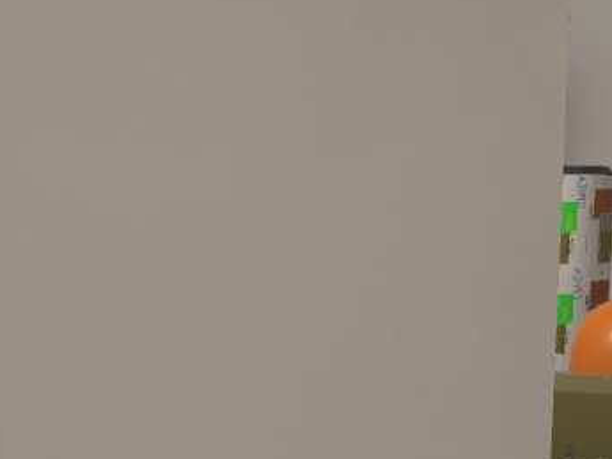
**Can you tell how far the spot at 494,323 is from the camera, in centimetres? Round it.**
Approx. 25 cm.

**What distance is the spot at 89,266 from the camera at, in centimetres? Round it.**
Approx. 22 cm.

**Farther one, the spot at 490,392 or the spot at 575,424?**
The spot at 575,424.

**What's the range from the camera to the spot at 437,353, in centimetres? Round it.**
Approx. 24 cm.

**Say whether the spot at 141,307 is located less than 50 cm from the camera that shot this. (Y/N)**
Y.

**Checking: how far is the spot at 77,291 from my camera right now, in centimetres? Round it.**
Approx. 22 cm.

